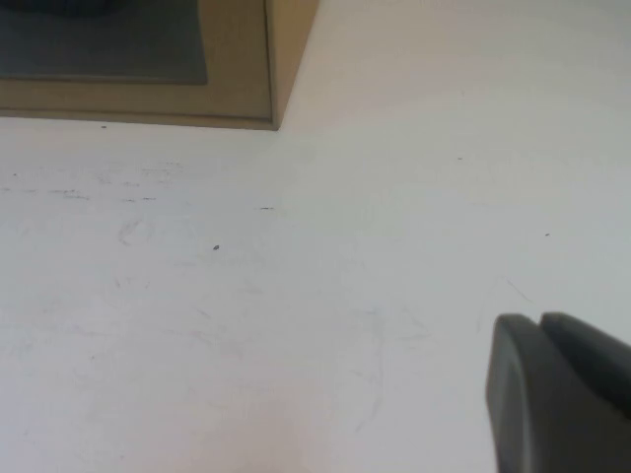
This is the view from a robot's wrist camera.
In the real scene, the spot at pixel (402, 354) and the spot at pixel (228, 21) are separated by 24.6 centimeters, point to point.
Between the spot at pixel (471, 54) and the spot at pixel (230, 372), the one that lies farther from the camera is the spot at pixel (471, 54).
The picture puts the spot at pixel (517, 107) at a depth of 46.3 centimeters.
